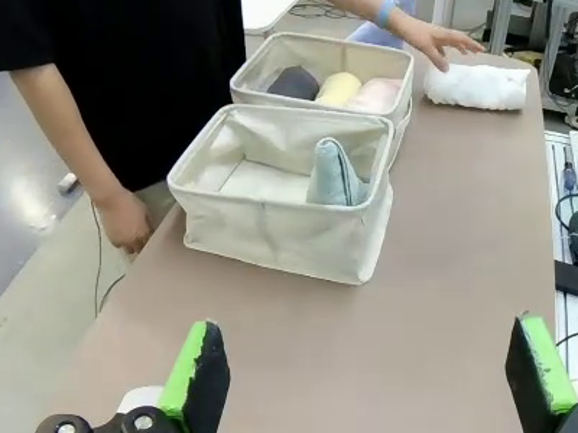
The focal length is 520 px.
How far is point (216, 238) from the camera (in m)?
0.707
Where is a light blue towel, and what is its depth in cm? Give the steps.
Position in the image: (335, 185)
Edge pixels: (335, 206), (345, 153)
Size in the image = sqrt((345 - 335)**2 + (206 - 153)**2) = 54 px
Actual size ~ 6.6 cm
Distance = focal length * actual size / size in the image = 520 * 6.6 / 54 = 63.6 cm
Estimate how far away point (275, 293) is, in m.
0.680
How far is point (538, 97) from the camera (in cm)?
111.3
